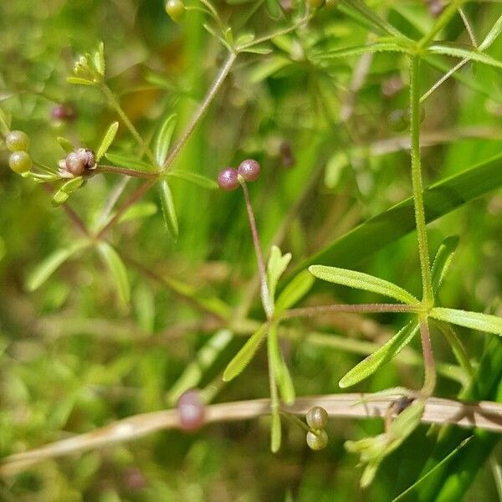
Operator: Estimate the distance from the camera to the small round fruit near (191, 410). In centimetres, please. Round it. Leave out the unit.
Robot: 9
